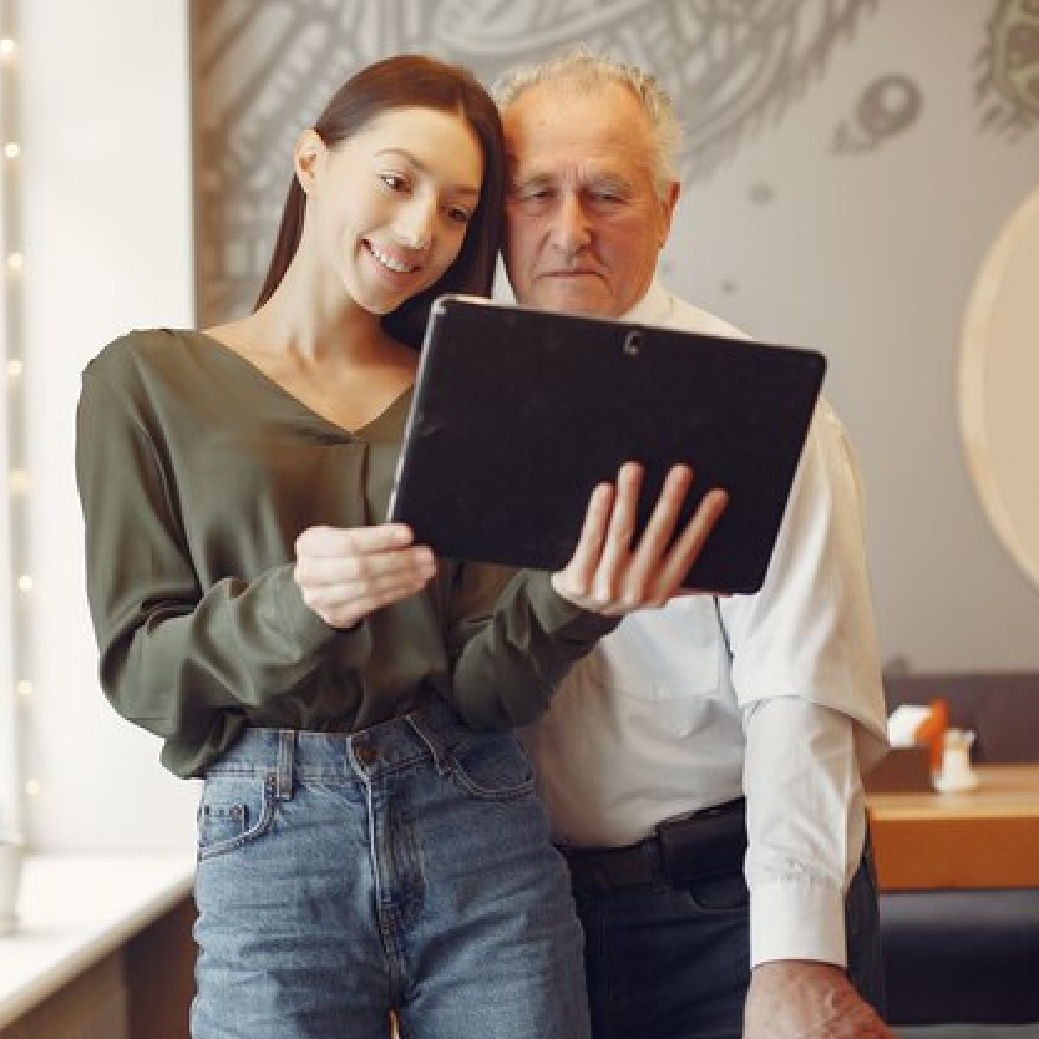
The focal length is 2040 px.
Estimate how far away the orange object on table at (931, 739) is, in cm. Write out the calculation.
Edges: (946, 699), (930, 767)
Physical span: about 12.9 cm
Apparent span = sqrt((946 - 930)^2 + (767 - 699)^2) = 70 px
Distance = focal length * physical span / apparent span = 2040 * 12.9 / 70 = 375.9 cm
